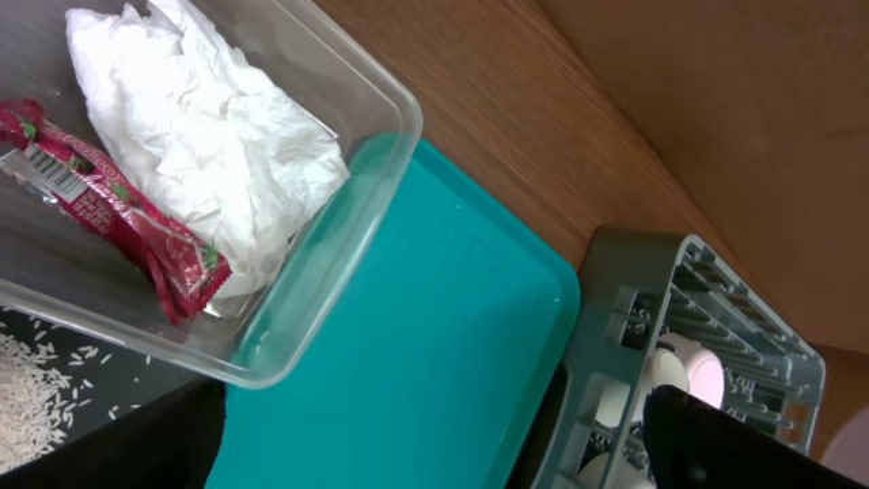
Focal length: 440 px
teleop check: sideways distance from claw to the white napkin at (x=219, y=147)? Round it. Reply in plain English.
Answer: For the white napkin: 5 inches to the left.
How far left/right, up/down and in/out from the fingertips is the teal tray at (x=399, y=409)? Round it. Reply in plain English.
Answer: The teal tray is 1 inch to the left, 9 inches down and 8 inches forward.
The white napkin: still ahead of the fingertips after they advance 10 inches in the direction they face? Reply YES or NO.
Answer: NO
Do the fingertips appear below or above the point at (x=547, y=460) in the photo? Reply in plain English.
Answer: The fingertips appear above the point at (x=547, y=460) in the photo.
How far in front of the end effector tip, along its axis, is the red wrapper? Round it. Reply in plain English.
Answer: Close to 6 inches.
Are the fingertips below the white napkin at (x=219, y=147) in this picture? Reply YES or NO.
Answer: YES.
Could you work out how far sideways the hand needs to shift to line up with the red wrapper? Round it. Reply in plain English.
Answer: 6 inches to the left, approximately.
